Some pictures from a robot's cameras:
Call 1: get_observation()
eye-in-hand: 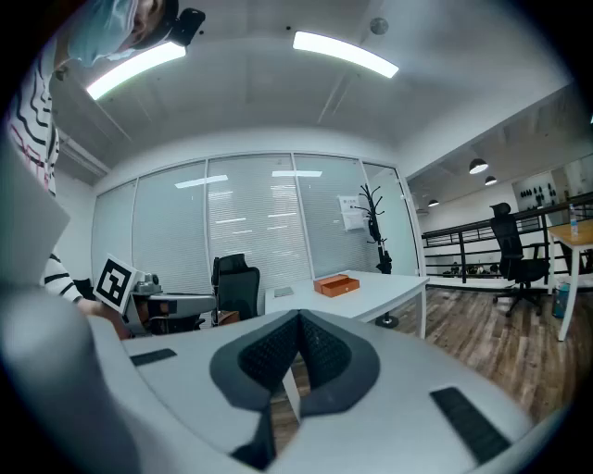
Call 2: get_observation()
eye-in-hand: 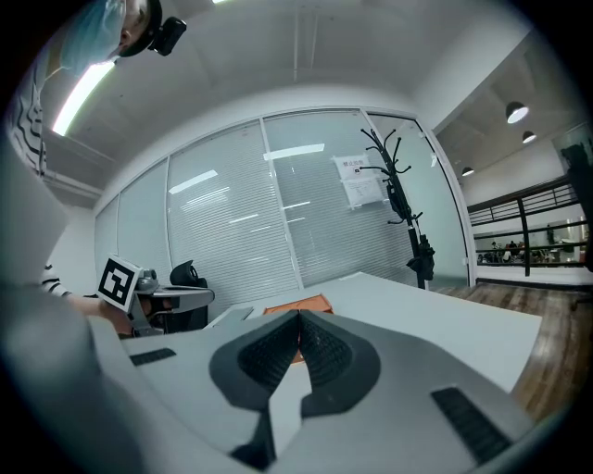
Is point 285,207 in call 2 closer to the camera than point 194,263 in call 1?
Yes
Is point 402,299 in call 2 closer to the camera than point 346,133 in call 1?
Yes
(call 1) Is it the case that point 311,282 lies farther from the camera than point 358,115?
No
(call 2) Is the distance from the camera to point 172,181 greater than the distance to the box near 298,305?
Yes
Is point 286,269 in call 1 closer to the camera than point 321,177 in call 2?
No
